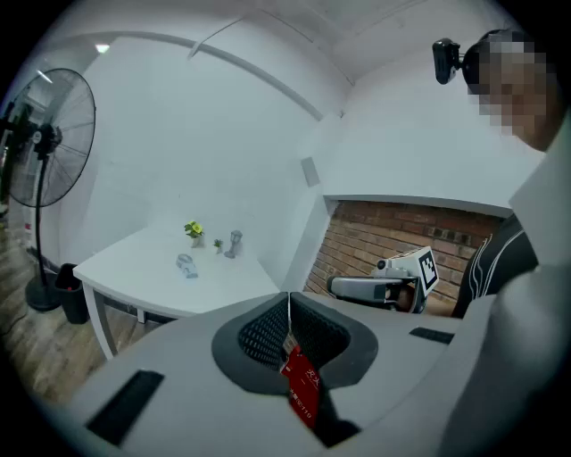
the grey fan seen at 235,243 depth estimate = 83cm
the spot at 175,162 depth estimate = 62cm
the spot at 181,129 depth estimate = 59cm
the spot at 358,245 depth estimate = 78cm
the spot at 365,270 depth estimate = 69cm
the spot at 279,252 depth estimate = 106cm
